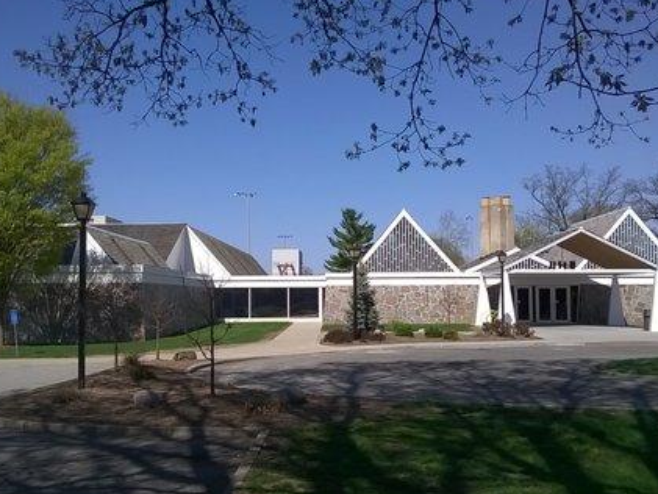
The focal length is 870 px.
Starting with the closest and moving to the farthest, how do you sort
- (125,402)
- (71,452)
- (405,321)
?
(71,452) → (125,402) → (405,321)

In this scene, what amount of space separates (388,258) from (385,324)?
280 inches

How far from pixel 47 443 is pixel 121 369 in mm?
7721

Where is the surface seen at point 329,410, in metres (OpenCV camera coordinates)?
(0.00, 2.30, 12.15)

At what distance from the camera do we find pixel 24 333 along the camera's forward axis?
1445 inches

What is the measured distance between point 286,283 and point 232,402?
44267mm

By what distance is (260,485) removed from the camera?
768 cm

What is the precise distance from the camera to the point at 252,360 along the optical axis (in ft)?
82.9

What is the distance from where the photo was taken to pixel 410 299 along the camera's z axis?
46538 mm

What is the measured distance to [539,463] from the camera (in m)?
8.37

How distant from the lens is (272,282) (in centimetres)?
5715

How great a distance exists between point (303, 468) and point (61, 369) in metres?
16.2

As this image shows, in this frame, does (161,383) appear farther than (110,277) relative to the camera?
No

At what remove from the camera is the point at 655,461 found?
850 cm

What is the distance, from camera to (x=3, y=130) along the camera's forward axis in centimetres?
3242

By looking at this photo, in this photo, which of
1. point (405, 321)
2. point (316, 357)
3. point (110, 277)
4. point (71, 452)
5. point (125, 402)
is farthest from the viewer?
point (405, 321)

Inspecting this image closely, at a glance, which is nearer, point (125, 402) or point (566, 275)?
point (125, 402)

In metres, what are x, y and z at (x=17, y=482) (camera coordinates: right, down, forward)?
(-3.02, 2.29, 8.37)

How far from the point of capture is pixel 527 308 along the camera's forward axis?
169 feet

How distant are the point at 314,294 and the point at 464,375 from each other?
40.0 m

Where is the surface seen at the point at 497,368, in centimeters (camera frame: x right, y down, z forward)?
(393, 282, 2017)

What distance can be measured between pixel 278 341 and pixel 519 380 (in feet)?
61.4
